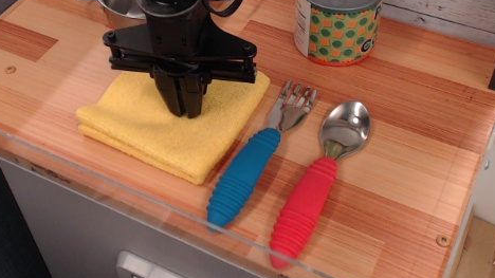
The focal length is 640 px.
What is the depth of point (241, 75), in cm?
42.8
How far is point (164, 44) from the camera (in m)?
0.409
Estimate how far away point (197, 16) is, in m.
0.406
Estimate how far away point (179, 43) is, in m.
0.406
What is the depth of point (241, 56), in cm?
41.3
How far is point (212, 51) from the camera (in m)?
0.417
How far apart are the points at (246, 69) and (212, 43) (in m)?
0.029
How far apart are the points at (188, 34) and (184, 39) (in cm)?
0.6
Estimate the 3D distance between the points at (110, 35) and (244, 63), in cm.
9.2
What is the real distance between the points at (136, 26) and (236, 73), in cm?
7.4
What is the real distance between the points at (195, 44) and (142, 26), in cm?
4.7
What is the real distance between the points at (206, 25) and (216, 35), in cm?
1.1
